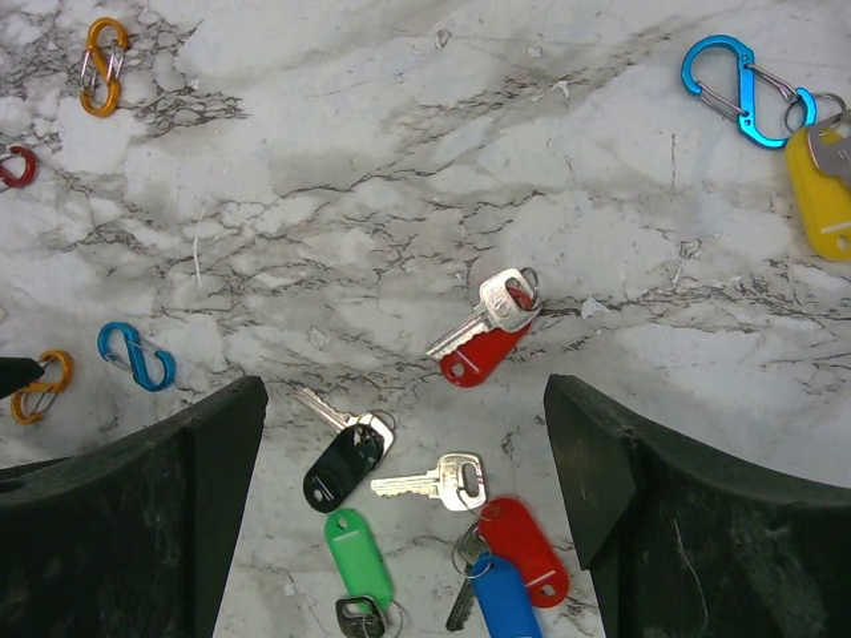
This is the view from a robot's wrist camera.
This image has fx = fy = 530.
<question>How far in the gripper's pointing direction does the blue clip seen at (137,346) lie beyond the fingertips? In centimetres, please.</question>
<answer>8 cm</answer>
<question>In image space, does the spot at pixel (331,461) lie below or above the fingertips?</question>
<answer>below</answer>
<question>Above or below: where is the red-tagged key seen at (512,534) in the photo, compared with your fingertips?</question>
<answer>below</answer>
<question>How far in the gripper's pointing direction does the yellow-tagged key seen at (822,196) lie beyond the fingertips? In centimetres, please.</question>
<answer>7 cm</answer>
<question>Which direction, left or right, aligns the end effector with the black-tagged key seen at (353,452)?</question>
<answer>left</answer>
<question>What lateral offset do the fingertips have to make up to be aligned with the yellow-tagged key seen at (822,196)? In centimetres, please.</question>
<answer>15 cm to the right</answer>
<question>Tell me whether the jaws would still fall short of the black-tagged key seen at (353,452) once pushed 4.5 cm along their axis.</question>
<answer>no</answer>
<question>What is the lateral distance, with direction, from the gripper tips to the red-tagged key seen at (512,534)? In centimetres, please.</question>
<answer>4 cm to the right</answer>
